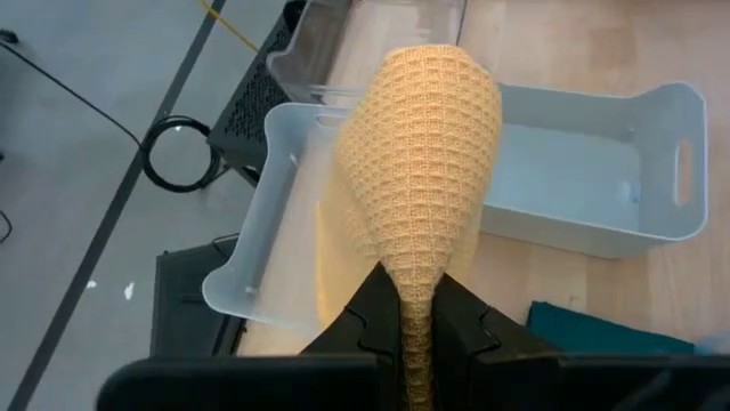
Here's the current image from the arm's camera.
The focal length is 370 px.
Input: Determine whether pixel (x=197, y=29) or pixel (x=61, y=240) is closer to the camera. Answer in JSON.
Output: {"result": "pixel (x=61, y=240)"}
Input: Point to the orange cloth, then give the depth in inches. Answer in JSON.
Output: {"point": [421, 183], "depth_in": 3.3}
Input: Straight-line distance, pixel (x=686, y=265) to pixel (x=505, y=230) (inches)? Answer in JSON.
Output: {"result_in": 6.0}
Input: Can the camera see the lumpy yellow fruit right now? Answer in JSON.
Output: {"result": false}
